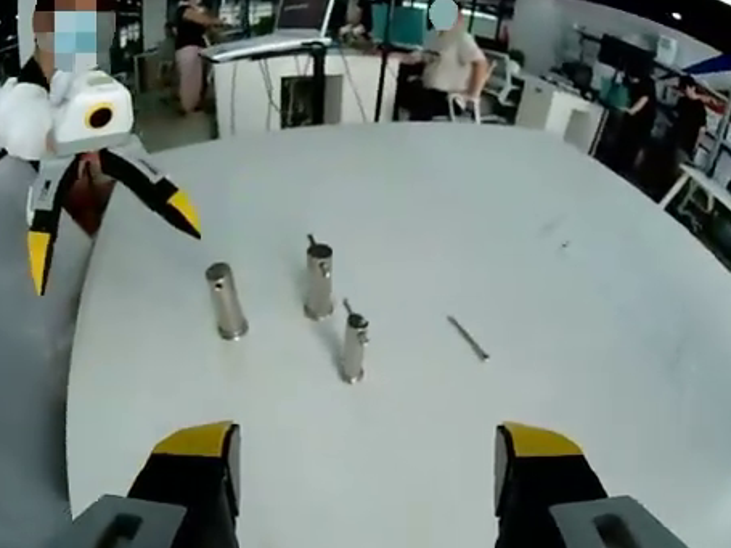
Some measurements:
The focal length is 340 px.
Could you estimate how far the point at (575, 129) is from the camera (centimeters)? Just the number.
304.2
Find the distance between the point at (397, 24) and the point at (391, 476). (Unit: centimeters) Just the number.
201.3
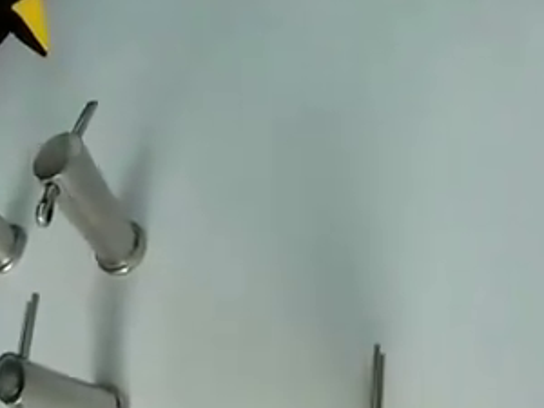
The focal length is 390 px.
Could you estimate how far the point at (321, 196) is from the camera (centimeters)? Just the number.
17.5
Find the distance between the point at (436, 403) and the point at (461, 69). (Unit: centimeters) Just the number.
21.9
